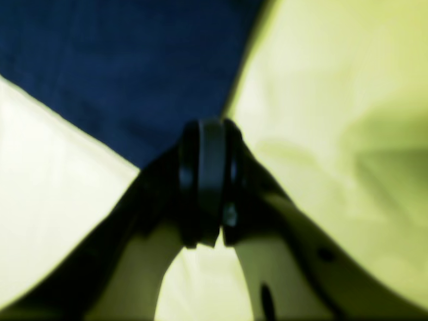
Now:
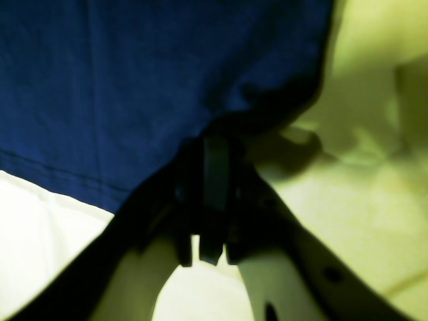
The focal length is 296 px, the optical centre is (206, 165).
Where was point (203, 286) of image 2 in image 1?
[109, 195]
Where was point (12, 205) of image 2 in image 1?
out of view
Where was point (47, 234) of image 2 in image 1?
out of view
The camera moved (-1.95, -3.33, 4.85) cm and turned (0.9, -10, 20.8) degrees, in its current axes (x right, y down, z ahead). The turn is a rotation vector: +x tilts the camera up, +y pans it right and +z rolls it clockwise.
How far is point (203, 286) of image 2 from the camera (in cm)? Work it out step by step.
Same point in image 1: (109, 195)
Lens distortion: small
Corrected for the turn = (109, 195) rotated by (-0.9, 10, -20.8) degrees = (179, 221)
Disparity in y = 221 - 286 = -65 px
Pixels from centre = 221 - 165 = 56 px
Depth = (focal length · move down - pixels from centre · move ahead) / disparity = (296 · (-3.33) - 56 · 4.85) / (-65) = (-985.68 - 271.6) / (-65) = -1257.28 / (-65) = 19.3 cm
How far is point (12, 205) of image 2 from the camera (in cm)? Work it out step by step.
Same point in image 1: out of view, so can't triangulate
Depth ≈ 31.4 cm
